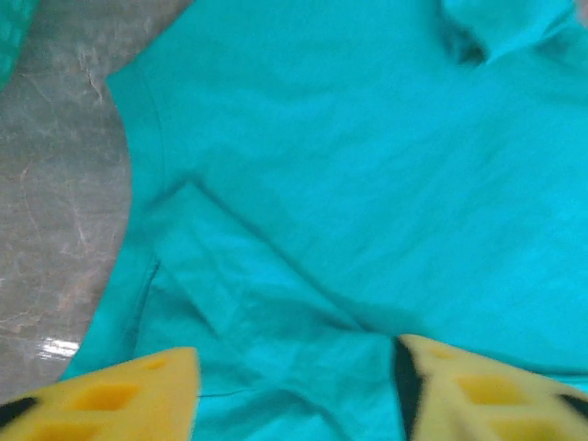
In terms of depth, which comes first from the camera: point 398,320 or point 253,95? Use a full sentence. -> Of the two, point 398,320 and point 253,95, the one nearest the camera is point 253,95.
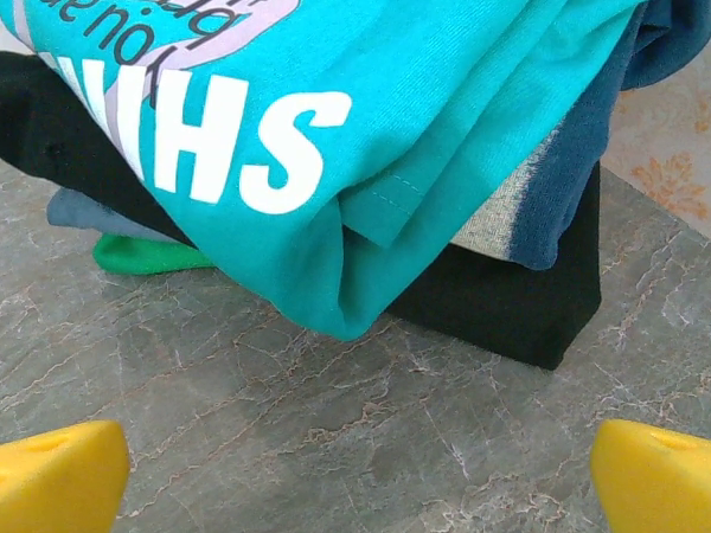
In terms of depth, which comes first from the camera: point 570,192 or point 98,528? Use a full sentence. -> Of the two, point 570,192 and point 98,528, the one nearest the camera is point 98,528.
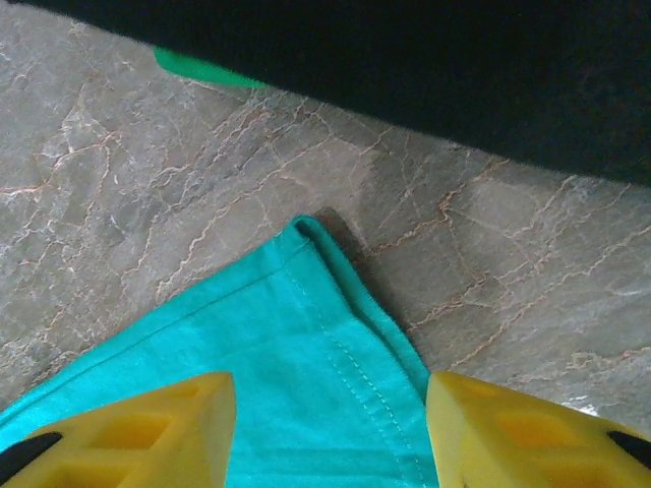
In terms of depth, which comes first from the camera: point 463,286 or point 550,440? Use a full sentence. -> Of the two, point 463,286 and point 550,440, the one nearest the camera is point 550,440.
